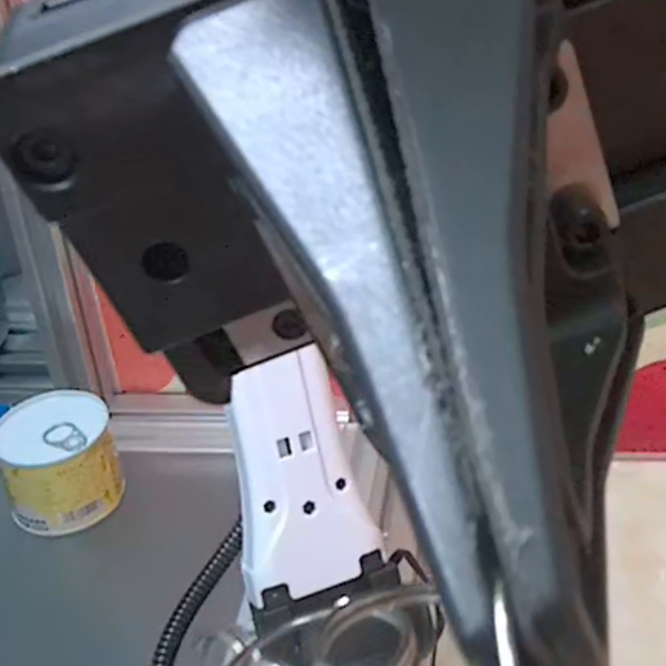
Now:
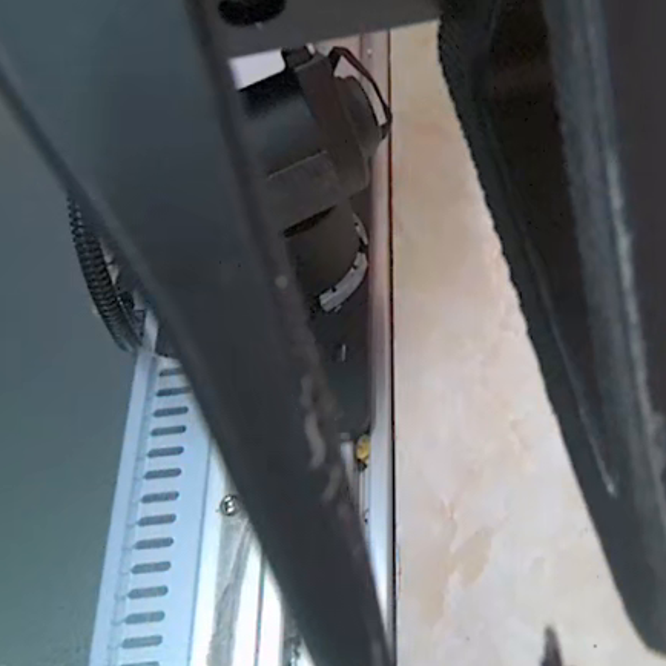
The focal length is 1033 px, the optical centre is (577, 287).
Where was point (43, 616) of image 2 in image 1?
out of view
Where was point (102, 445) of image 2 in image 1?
out of view
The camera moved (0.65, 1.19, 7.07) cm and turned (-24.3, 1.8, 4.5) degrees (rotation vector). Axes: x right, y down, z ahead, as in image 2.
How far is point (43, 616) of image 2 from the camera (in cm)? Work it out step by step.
Same point in image 1: out of view, so can't triangulate
Depth ≈ 46.7 cm
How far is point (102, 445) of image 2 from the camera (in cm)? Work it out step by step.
Same point in image 1: out of view, so can't triangulate
Depth ≈ 51.3 cm
